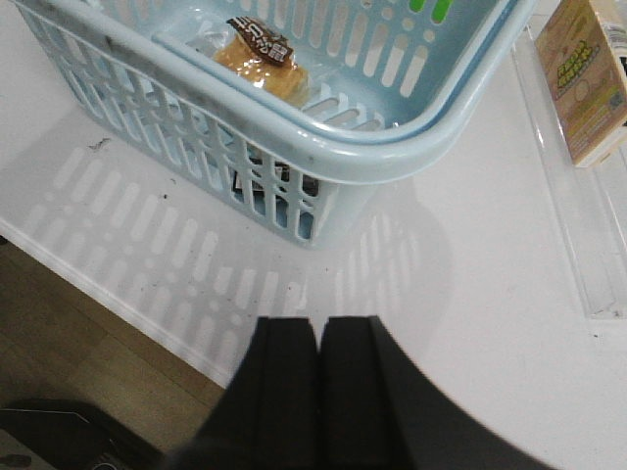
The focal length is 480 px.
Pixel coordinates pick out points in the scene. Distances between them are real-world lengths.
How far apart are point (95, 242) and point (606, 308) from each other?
15.99 inches

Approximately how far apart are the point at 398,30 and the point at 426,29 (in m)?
0.023

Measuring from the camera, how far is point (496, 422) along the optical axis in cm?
34.4

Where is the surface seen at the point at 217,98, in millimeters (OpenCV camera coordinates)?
(-41, -55, 213)

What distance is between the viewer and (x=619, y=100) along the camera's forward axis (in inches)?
15.22

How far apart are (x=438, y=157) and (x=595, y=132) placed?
0.264 meters

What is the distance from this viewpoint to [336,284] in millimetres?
376

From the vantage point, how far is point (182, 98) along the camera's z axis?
8.96 inches

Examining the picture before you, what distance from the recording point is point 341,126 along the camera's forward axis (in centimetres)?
44.0

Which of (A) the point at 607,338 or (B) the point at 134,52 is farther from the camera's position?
(A) the point at 607,338

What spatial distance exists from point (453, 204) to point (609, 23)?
201 mm

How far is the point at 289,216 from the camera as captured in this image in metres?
0.334

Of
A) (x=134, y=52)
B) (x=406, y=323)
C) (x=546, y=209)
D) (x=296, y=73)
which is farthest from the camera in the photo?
(x=546, y=209)

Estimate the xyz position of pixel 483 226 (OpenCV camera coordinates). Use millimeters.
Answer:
(148, 3, 413)

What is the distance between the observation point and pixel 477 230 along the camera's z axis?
411 mm

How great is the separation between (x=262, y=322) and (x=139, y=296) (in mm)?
272

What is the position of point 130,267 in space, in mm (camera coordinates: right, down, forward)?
(-135, 33, 364)

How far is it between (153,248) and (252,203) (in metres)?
0.088

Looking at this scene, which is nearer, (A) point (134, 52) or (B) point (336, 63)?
(A) point (134, 52)

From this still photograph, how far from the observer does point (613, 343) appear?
1.244 ft

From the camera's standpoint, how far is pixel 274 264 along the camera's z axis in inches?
14.86

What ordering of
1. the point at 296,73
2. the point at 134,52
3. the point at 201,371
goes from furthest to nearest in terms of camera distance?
the point at 296,73 > the point at 201,371 > the point at 134,52

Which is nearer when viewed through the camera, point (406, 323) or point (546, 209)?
point (406, 323)
